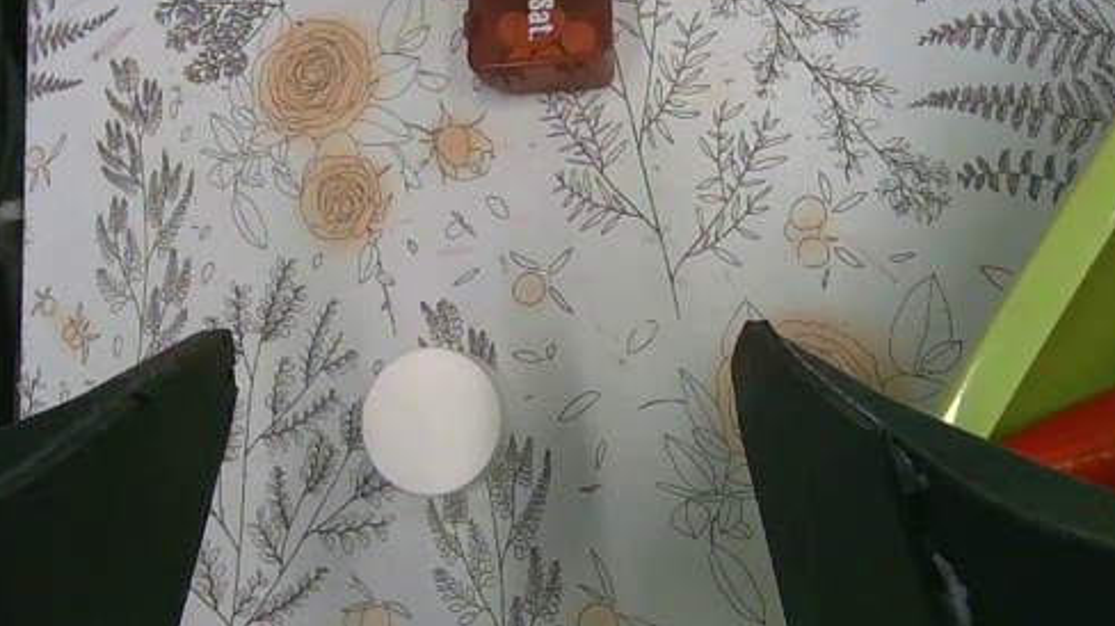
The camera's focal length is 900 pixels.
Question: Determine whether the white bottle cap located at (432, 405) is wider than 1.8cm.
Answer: Yes

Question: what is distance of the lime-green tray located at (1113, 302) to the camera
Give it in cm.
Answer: 20.5cm

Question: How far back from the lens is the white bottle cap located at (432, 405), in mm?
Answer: 237mm

